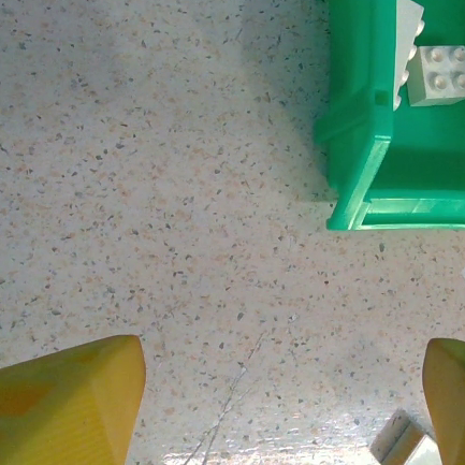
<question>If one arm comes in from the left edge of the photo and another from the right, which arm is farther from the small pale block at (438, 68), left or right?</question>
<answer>Left.</answer>
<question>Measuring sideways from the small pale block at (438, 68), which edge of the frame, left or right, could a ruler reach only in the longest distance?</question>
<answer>Left.</answer>
